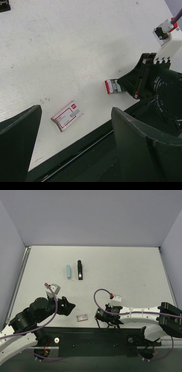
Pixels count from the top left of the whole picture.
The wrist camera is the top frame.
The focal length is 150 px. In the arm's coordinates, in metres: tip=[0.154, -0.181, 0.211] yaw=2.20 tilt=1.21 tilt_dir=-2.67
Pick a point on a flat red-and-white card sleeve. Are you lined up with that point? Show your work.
Flat red-and-white card sleeve: pixel (67, 116)
Going straight down, the gripper lands at: (42, 124)
Gap right in the image ≈ 0.052 m
Gap up in the image ≈ 0.020 m
Image right, in the arm's axes = (cos(yaw), sin(yaw)) = (cos(2.20), sin(2.20)) = (-0.589, 0.808)
Image up, in the arm's axes = (-sin(yaw), cos(yaw)) = (-0.808, -0.589)
Move = gap right * image right + gap up * image up = 0.052 * (-0.589, 0.808) + 0.020 * (-0.808, -0.589) = (-0.047, 0.030) m
Goal = tip + move = (0.154, -0.181) + (-0.047, 0.030) = (0.107, -0.151) m
Length of the move = sqrt((-0.047)^2 + 0.030^2) = 0.056 m
Lined up (within 0.02 m)? 0.056 >= 0.02, so no
